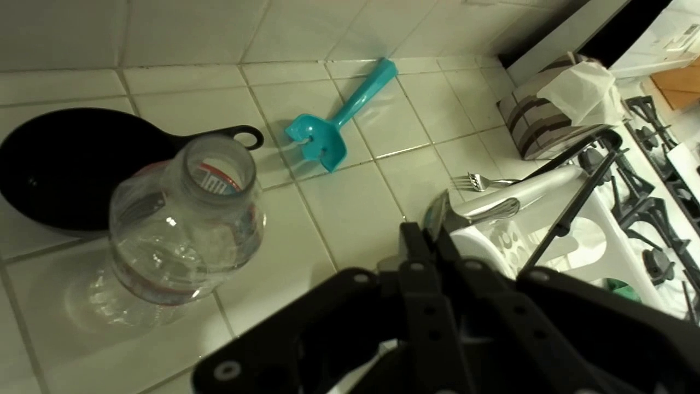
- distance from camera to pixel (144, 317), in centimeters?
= 27.6
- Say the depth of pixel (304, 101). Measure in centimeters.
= 44.2
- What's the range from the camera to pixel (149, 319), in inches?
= 10.9
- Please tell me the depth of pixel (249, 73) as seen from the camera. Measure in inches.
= 16.4
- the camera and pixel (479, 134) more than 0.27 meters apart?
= yep
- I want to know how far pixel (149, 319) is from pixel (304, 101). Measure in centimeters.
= 26.8
